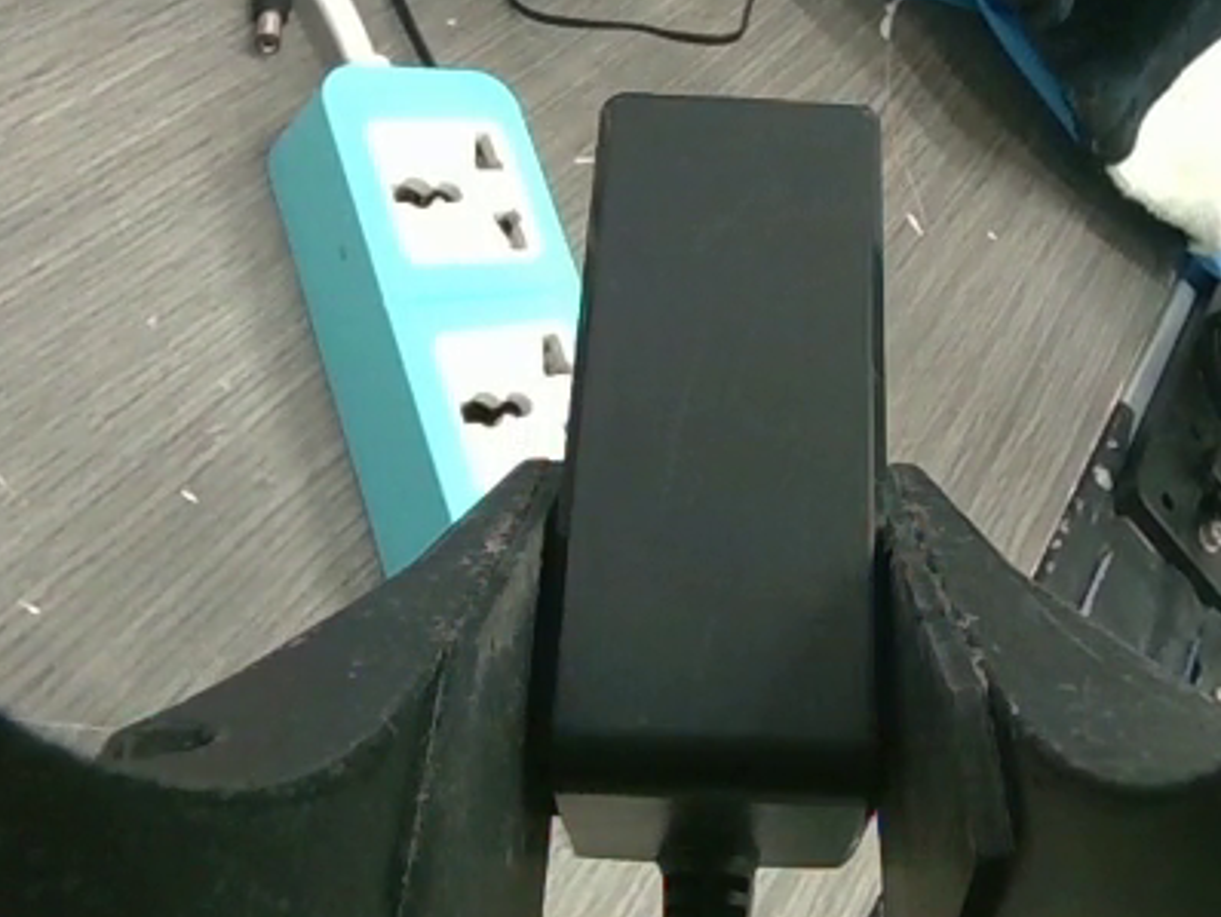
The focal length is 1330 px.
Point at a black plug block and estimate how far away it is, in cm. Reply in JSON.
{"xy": [707, 617], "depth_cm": 11.2}
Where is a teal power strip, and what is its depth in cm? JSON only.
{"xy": [437, 265], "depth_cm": 27.1}
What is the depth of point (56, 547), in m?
0.233
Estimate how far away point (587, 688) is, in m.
0.109
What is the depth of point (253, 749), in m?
0.067
